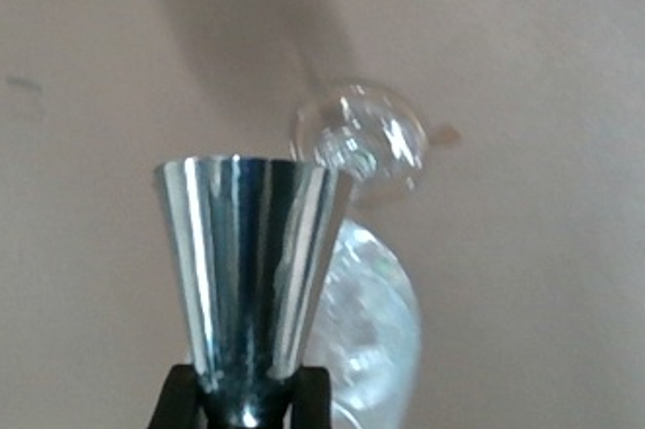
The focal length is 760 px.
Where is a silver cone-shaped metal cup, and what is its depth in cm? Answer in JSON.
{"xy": [252, 223], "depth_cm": 14.4}
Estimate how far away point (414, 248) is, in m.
0.409
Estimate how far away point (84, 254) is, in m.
0.459
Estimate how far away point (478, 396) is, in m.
0.450
